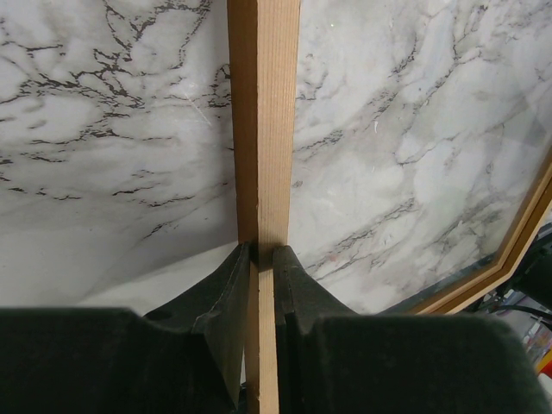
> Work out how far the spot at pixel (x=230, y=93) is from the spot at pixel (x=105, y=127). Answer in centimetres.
4.4 cm
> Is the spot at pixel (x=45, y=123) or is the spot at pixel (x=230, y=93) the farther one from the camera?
the spot at pixel (x=230, y=93)
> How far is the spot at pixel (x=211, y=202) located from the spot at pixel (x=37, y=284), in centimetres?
6.9 cm
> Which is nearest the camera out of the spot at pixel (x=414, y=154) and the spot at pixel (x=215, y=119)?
the spot at pixel (x=215, y=119)
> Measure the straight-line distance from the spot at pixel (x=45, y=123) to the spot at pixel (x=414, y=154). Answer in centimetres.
18.1 cm
